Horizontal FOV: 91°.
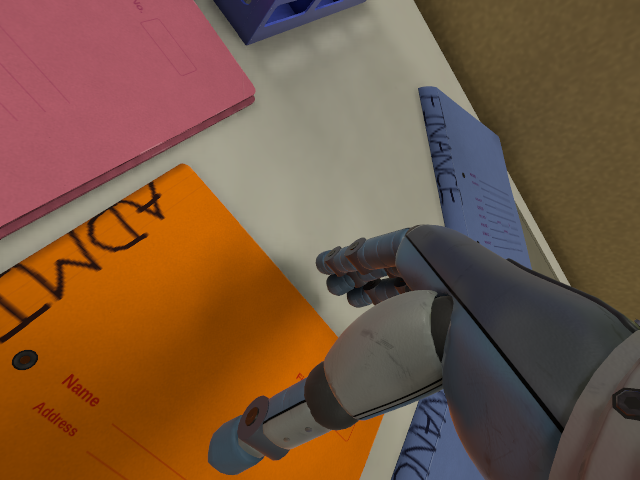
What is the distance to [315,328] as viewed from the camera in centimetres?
20.5

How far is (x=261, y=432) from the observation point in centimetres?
9.7

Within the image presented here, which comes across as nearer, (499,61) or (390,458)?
(390,458)

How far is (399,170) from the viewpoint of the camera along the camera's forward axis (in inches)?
12.71

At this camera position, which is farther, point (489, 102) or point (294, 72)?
point (489, 102)

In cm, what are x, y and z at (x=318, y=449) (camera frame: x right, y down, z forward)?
(-0.1, 12.3, 18.6)

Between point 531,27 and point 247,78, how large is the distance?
1.438 feet

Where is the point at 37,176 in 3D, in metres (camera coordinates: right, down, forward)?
(-0.118, -0.027, 0.133)

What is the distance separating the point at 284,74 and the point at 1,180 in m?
0.193

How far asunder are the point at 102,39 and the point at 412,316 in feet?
0.655

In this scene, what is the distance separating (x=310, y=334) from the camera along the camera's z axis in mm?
201

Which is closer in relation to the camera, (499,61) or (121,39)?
(121,39)

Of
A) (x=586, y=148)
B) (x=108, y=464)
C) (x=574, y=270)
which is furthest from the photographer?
(x=574, y=270)

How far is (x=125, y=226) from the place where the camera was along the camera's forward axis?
0.490 ft

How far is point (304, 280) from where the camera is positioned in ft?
0.704

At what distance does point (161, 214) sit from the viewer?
16.1 centimetres

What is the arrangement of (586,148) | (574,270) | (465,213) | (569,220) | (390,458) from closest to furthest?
(390,458) → (465,213) → (586,148) → (569,220) → (574,270)

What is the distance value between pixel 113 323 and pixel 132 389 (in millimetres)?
30

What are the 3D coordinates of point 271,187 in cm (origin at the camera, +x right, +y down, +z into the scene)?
(-3.3, -3.6, 21.7)

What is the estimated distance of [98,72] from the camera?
0.518 ft

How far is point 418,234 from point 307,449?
147 millimetres

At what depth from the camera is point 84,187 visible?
0.146 metres
